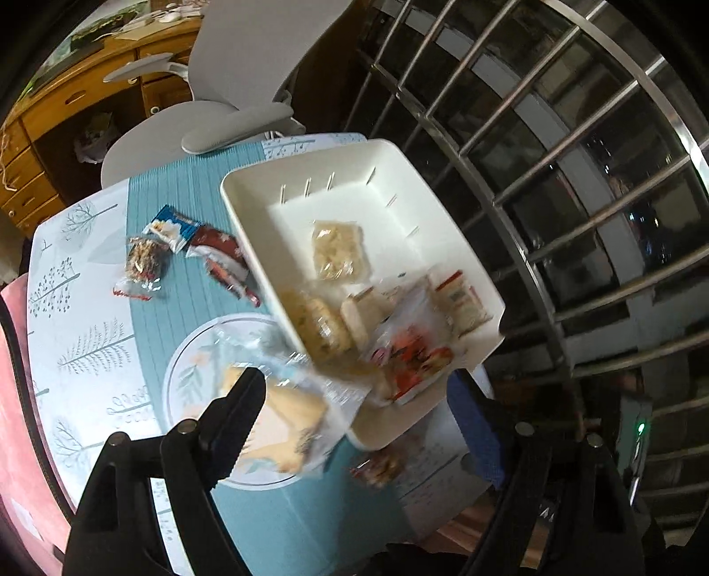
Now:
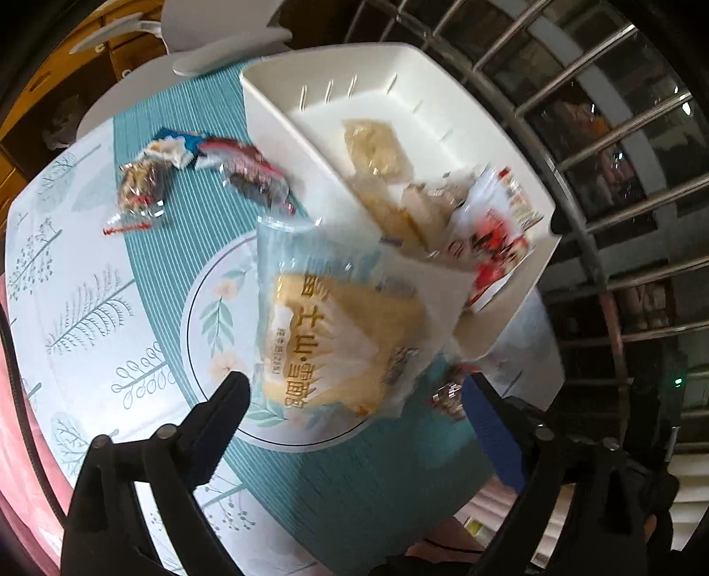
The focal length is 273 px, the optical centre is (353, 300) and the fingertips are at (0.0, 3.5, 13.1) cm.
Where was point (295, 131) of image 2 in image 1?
[252, 252]
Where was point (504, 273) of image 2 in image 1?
[419, 379]
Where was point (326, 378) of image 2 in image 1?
[256, 440]
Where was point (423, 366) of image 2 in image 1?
[329, 447]
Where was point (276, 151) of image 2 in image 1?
[246, 255]
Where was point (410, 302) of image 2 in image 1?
[318, 400]
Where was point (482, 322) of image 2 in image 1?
[384, 422]
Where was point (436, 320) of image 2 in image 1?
[336, 416]
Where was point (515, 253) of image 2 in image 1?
[431, 363]
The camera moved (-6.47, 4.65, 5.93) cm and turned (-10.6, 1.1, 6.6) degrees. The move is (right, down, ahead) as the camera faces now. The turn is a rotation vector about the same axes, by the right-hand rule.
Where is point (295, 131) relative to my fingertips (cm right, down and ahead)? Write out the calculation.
Same point in image 1: (252, 252)
Lens distortion: too large to triangulate
Estimated depth: about 17.0 cm
Right of the camera: about -4.2 cm
Down from the camera: about -12.4 cm
From the fingertips = (right, down, depth) - fingertips = (-4.2, -12.4, 17.0) - (0.0, 3.5, 13.1) = (-4.2, -15.9, 3.9) cm
Between the fingers? no
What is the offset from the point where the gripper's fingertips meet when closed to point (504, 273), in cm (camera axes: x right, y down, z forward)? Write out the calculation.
Same point in image 1: (419, 379)
Lens distortion: too large to triangulate
Estimated depth: about 21.4 cm
Right of the camera: about 13.3 cm
Down from the camera: about -2.4 cm
From the fingertips = (right, down, depth) - fingertips = (13.3, -2.4, 21.4) - (0.0, 3.5, 13.1) = (13.3, -5.9, 8.3) cm
Between the fingers? no
